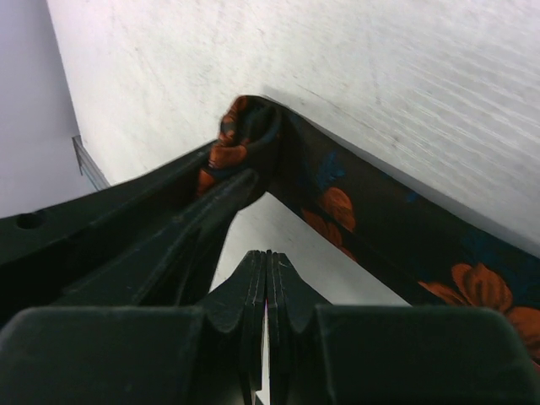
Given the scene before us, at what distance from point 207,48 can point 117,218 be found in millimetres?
128

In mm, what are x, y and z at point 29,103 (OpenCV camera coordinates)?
(-399, -164, 549)

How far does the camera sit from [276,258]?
127 mm

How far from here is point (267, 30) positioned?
158 mm

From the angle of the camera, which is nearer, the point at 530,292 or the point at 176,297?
the point at 530,292

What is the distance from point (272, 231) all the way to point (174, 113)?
5.14 inches

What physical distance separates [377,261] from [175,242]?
8.7 cm

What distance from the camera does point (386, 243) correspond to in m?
0.138

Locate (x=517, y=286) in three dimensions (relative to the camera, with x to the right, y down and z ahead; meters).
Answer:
(0.079, 0.027, 0.104)

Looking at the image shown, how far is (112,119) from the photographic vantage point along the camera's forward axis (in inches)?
15.88

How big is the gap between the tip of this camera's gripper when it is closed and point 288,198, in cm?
4.2

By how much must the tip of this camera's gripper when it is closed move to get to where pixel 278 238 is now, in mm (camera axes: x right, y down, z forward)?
(9, 5, 64)

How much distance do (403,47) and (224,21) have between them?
0.108 meters

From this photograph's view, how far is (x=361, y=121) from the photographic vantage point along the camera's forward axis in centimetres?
13.5

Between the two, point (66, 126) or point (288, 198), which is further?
point (66, 126)

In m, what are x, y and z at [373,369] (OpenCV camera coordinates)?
(0.009, 0.015, 0.029)

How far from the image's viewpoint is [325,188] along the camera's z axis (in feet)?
0.502

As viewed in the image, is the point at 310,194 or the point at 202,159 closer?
the point at 202,159

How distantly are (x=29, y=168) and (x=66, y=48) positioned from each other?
0.267 meters

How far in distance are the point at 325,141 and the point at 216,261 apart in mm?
76

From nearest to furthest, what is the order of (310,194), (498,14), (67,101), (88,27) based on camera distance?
(498,14)
(310,194)
(88,27)
(67,101)

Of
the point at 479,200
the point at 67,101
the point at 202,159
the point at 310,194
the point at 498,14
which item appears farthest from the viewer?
the point at 67,101

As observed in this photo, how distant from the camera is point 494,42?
3.66 inches

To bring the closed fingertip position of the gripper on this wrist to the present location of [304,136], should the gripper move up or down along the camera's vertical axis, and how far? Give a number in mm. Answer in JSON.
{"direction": "up", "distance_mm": 50}

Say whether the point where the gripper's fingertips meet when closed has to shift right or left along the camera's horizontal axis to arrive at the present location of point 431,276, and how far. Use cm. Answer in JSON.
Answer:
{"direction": "right", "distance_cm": 6.6}

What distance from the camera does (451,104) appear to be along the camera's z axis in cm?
10.7

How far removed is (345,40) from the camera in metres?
0.128
